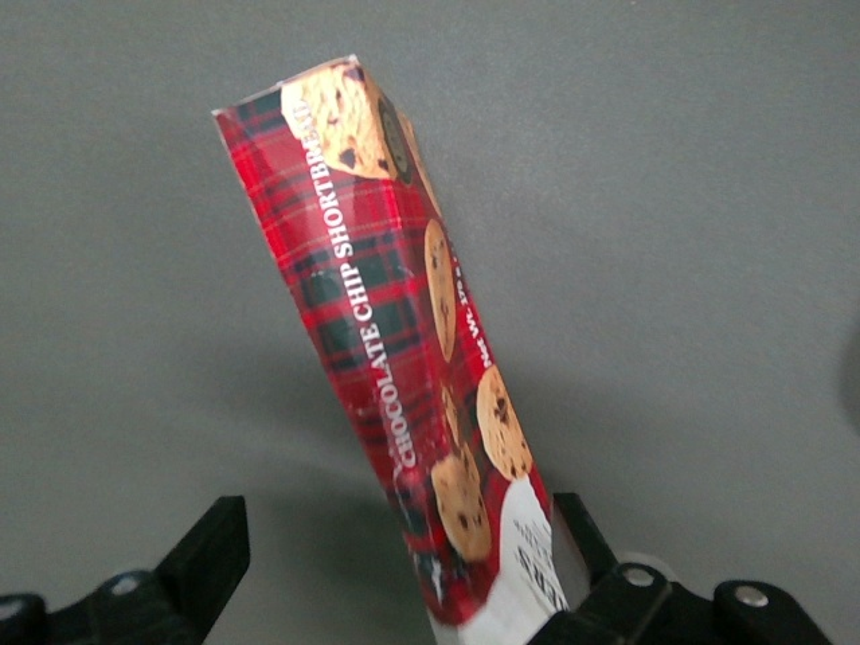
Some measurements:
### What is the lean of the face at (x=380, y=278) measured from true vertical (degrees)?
70°

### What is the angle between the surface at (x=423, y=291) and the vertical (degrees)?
12°

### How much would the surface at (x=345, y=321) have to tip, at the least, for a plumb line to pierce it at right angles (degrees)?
5°

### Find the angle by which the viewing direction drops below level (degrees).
83°

